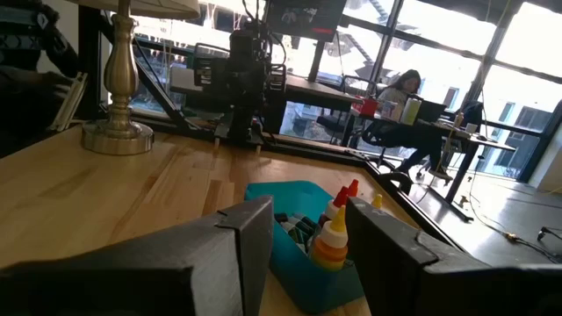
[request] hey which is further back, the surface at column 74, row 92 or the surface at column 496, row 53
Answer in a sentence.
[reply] Of the two, the surface at column 74, row 92 and the surface at column 496, row 53, the farther is the surface at column 496, row 53.
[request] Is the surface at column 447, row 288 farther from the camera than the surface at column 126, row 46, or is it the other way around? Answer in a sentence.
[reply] In this photo, of the surface at column 447, row 288 and the surface at column 126, row 46, the more distant one is the surface at column 126, row 46.
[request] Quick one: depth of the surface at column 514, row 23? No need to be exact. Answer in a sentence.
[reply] Looking through the camera, the surface at column 514, row 23 is about 3.5 m away.
